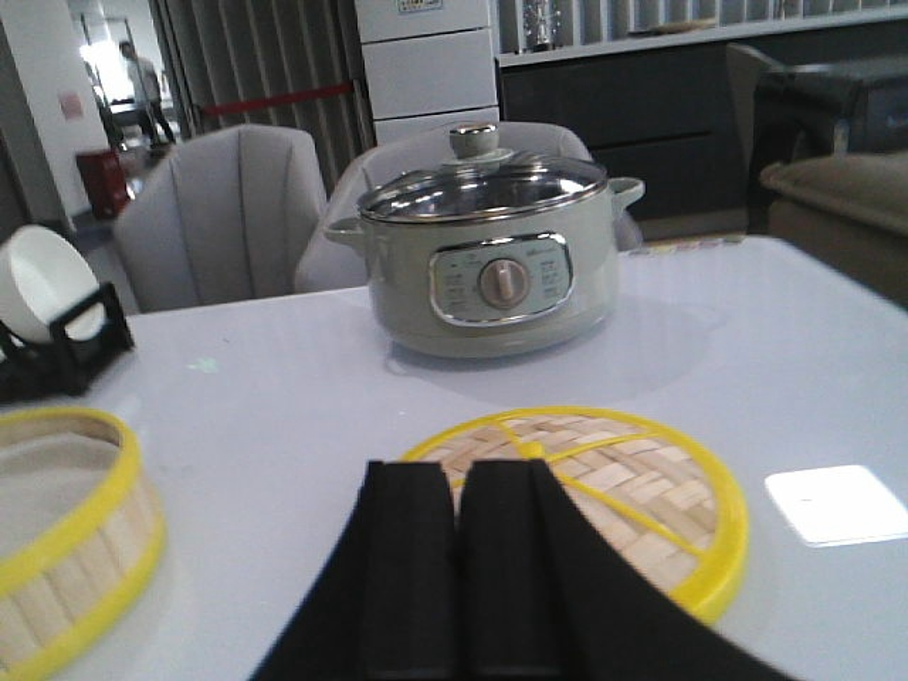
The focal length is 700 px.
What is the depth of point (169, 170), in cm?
154.4
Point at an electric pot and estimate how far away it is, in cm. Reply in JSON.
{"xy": [490, 251], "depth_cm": 56.4}
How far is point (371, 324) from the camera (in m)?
0.77
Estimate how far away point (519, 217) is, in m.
0.56
